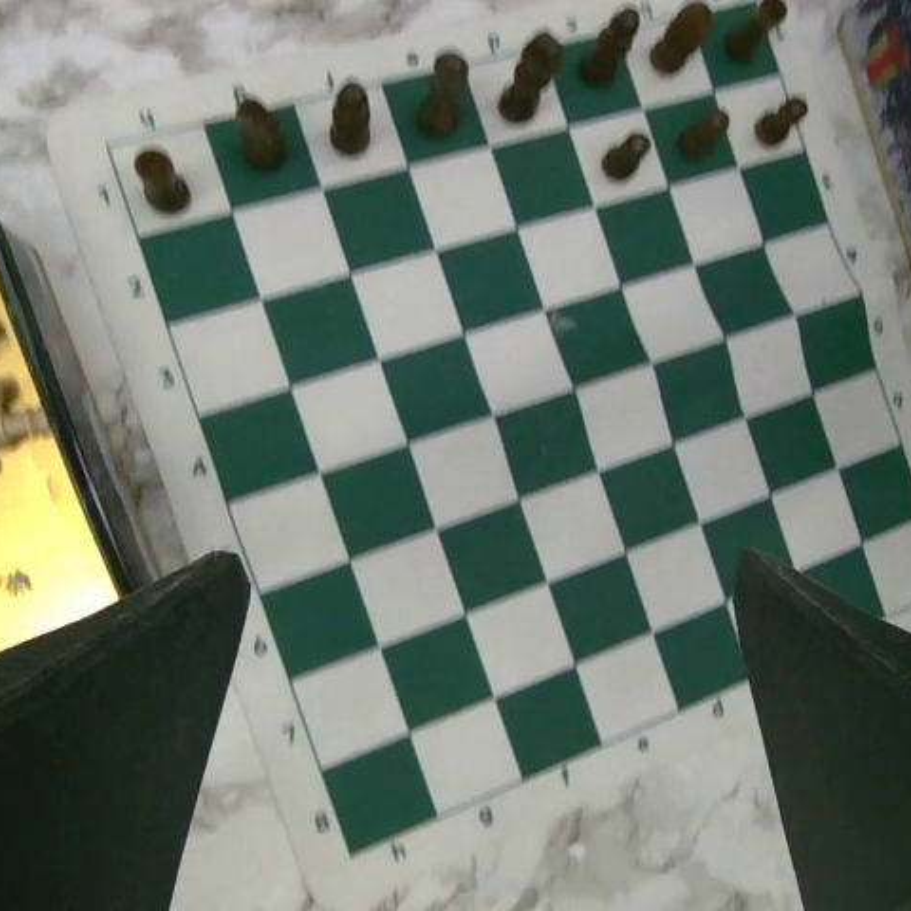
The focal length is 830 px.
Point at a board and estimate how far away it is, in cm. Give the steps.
Location: (517, 378)
Opposite edges: (177, 518), (888, 281)
Size in pixels = √((888 - 177)² + (518 - 281)²) = 749 px
Actual size ≈ 33.4 cm
Distance from the camera = focal length × actual size / size in pixels = 830 × 33.4 / 749 = 37.0 cm
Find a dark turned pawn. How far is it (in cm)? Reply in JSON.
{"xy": [166, 185], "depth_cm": 30.5}
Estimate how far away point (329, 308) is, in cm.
33.5
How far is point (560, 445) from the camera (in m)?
0.353
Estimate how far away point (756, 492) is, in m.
0.373
